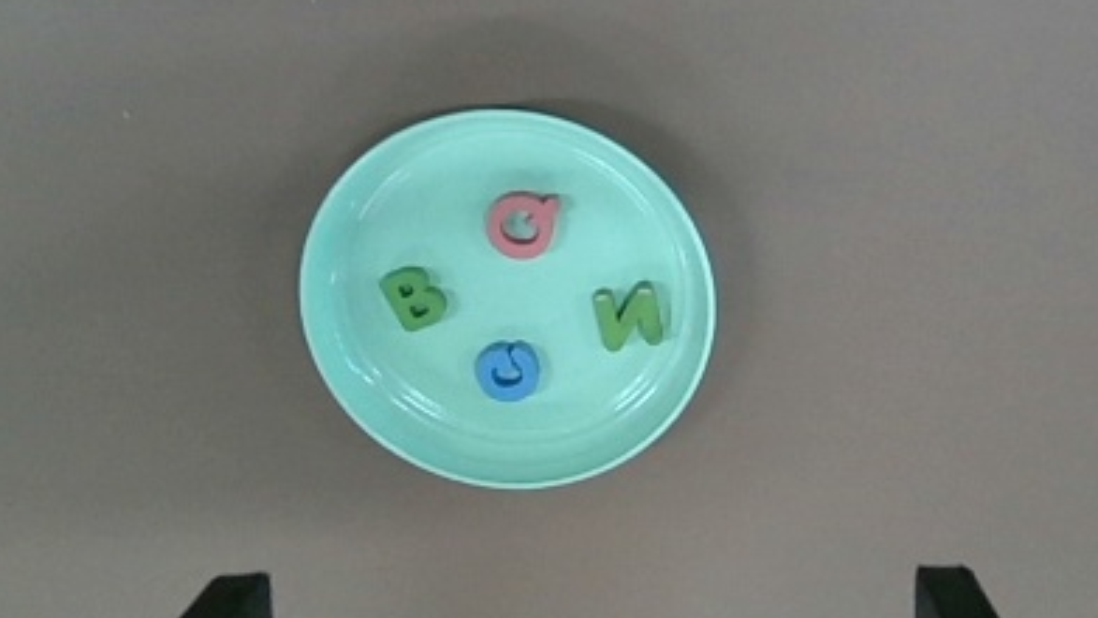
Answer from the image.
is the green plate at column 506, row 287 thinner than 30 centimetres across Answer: Yes
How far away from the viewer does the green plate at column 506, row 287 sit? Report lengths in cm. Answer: 53.8
